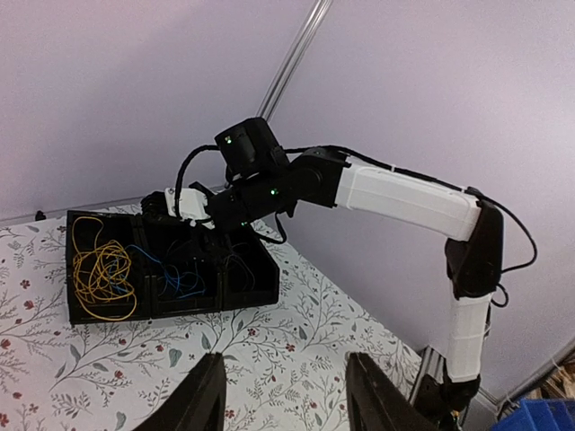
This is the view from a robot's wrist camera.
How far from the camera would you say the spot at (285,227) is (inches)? 34.4 in
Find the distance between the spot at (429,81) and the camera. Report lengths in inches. 23.7 in
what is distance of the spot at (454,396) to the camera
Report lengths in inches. 16.3 in
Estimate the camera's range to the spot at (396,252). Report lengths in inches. 27.9 in
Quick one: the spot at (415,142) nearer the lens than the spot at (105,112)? no
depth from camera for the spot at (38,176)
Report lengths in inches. 17.1 in
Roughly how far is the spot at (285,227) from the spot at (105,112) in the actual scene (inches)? 22.2 in
